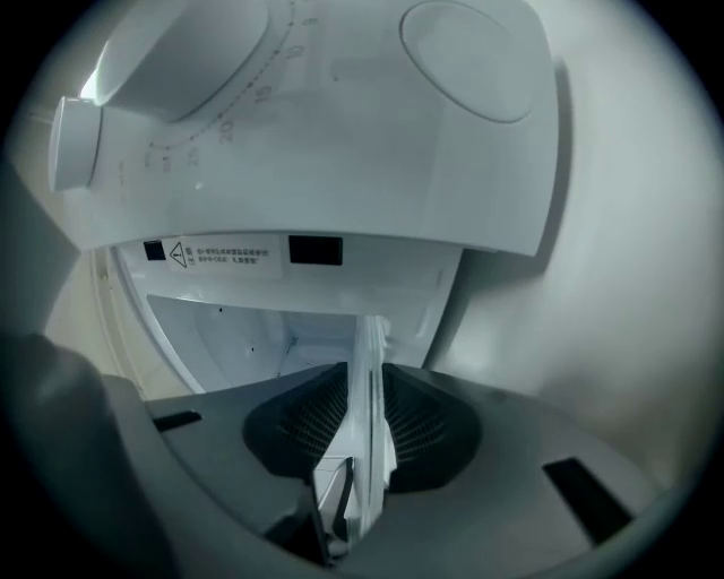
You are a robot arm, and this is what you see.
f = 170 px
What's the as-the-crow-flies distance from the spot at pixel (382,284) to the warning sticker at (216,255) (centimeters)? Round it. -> That's roughly 8 centimeters.
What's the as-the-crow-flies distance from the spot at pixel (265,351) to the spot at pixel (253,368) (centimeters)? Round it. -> That's roughly 5 centimeters.
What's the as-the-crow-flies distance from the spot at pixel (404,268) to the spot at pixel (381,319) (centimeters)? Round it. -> That's roughly 3 centimeters.
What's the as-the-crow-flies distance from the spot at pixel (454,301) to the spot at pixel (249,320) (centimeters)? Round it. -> That's roughly 31 centimeters.
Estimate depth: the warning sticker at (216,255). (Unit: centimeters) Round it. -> Approximately 7 centimeters.
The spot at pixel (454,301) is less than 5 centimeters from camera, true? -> no
